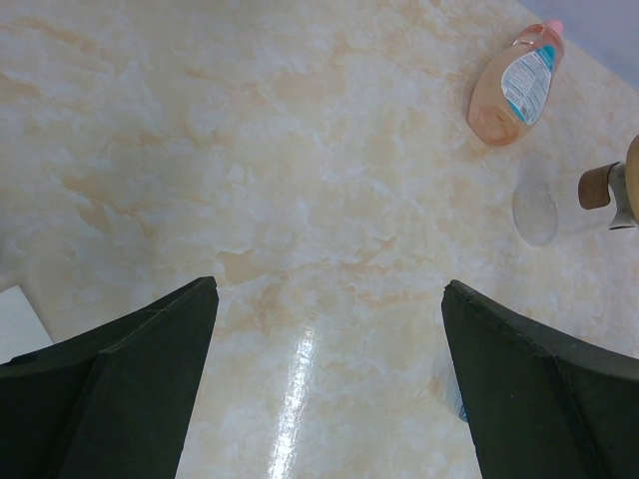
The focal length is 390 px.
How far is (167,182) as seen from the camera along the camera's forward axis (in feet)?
1.02

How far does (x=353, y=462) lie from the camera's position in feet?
1.13

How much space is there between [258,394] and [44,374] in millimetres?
277

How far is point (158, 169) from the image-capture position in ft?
1.01

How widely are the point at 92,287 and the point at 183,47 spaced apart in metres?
0.21

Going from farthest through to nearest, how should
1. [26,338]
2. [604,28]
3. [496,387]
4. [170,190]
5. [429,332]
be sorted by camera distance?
[604,28], [429,332], [170,190], [26,338], [496,387]

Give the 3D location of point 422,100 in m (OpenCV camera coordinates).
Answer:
(0.111, -0.158, 0.438)

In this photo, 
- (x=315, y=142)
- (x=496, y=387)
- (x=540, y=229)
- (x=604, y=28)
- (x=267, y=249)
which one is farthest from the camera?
(x=604, y=28)

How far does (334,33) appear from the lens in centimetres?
39.9

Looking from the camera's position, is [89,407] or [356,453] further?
[356,453]

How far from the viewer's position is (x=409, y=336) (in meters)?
0.39

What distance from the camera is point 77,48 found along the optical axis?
0.29 metres

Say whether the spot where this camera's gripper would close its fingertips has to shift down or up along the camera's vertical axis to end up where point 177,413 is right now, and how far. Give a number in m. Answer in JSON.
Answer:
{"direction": "down", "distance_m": 0.032}

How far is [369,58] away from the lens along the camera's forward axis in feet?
1.36

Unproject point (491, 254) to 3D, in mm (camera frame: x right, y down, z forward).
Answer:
(194, 17, 452)

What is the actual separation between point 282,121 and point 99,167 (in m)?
0.16

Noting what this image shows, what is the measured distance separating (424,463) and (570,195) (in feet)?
1.31

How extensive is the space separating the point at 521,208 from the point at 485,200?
0.06 metres

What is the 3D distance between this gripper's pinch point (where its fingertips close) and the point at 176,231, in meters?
0.20

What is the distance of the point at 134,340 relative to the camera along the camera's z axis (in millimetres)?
89

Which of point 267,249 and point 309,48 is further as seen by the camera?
point 309,48

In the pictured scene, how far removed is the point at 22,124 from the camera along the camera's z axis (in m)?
0.27

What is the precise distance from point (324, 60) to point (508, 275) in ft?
1.04

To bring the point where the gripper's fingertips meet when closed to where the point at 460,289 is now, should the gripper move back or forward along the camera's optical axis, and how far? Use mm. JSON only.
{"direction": "back", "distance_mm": 19}

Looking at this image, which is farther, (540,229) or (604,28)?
(604,28)

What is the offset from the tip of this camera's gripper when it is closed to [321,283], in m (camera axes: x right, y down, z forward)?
(-0.003, 0.021, 0.206)

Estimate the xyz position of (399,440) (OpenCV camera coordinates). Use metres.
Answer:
(0.071, 0.190, 0.368)
